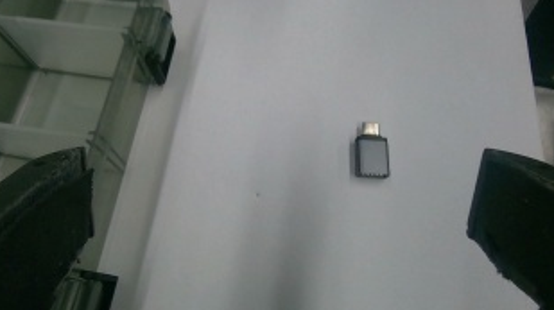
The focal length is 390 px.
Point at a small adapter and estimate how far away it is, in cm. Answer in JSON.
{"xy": [370, 144], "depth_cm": 17.9}
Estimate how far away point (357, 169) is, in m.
0.179
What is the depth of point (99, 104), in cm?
19.6
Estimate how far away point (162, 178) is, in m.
0.183
